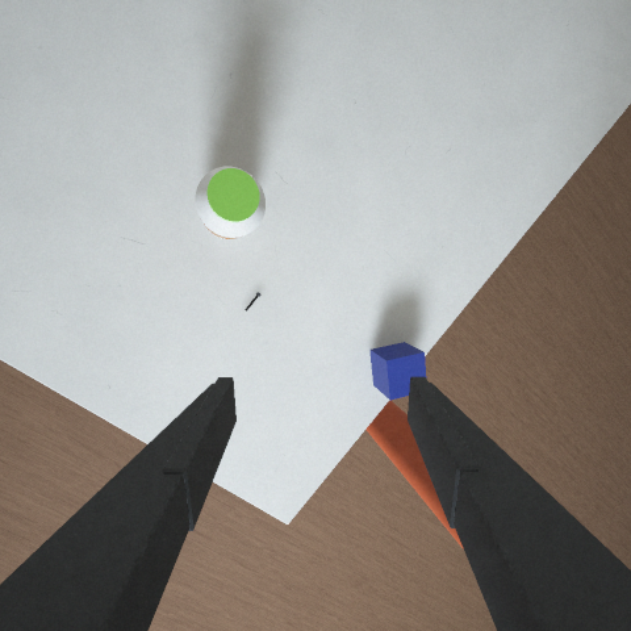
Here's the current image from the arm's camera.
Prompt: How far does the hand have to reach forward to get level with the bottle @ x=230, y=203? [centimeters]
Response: 12 cm

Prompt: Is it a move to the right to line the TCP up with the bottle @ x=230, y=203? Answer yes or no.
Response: No

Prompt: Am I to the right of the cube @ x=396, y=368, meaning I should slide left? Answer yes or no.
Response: No

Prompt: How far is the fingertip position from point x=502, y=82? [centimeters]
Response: 43 cm

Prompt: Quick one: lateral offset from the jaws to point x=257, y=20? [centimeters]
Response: Left: 5 cm

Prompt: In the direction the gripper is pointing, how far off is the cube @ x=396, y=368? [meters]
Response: 0.23 m

